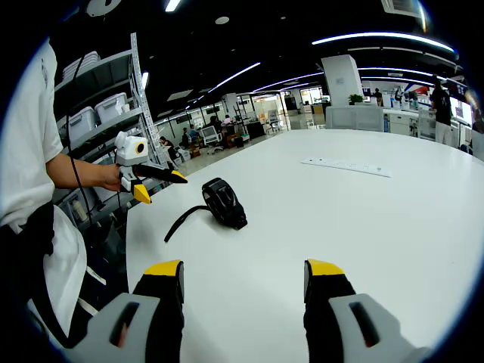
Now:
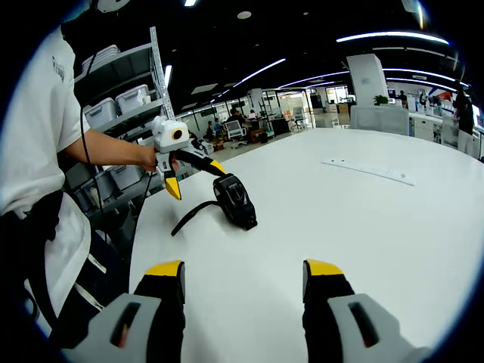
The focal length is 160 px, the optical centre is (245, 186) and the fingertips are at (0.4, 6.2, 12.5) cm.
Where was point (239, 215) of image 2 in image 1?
[230, 216]
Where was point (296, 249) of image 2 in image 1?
[290, 248]
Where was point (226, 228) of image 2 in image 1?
[218, 230]
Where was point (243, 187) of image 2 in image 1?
[231, 190]
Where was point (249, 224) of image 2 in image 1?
[240, 224]
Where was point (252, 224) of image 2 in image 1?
[242, 223]
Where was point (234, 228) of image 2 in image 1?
[225, 229]
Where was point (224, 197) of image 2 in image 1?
[215, 200]
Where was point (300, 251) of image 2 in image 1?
[294, 251]
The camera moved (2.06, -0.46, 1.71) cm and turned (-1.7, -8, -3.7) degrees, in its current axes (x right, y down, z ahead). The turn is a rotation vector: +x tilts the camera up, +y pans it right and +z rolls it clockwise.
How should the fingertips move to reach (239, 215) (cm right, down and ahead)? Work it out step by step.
Match in image 1: (230, 216)
Lens distortion: small
With the camera's turn undone = (230, 216) rotated by (1.7, 8, 3.7) degrees = (251, 211)
Disparity in x = 251 − 239 = 12 px
Pixels from centre = 251 − 245 = 6 px
Depth = (focal length × move right − pixels from centre × move ahead) ÷ disparity = (160 × 2.06 − 6 × 1.71) ÷ 12 = (329.6 − 10.26) ÷ 12 = 319.34 ÷ 12 = 26.6 cm
Right of the camera = (x − centre x) × depth ÷ focal length = (239 − 245) × 26.6 ÷ 160 = -1.0 cm
Down from the camera = (y − centre y) × depth ÷ focal length = (215 − 186) × 26.6 ÷ 160 = 4.8 cm
Offset = (right, down, depth) − fingertips = (-1.0, 4.8, 26.6) − (0.4, 6.2, 12.5) = (-1.4, -1.4, 14.1) cm
Between the fingers? no
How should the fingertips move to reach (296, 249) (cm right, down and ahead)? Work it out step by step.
Match in image 1: (290, 248)
Lens distortion: too large to triangulate
Depth ≈ 20.4 cm
Right of the camera ≈ 7.2 cm
Down from the camera ≈ 8.7 cm
Offset = (right, down, depth) − fingertips = (7.2, 8.7, 20.4) − (0.4, 6.2, 12.5) = (6.8, 2.5, 7.9) cm
Between the fingers? no
